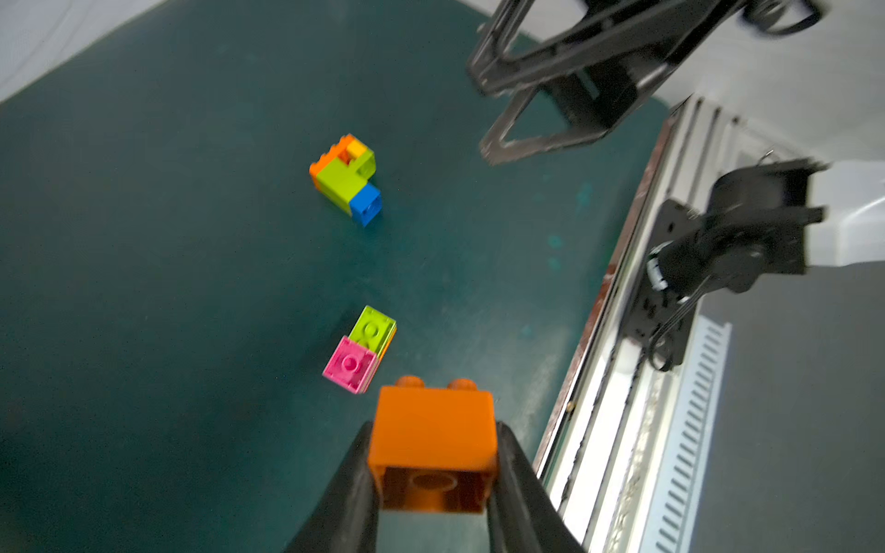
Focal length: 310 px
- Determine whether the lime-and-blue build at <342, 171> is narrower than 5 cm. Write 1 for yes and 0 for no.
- 0
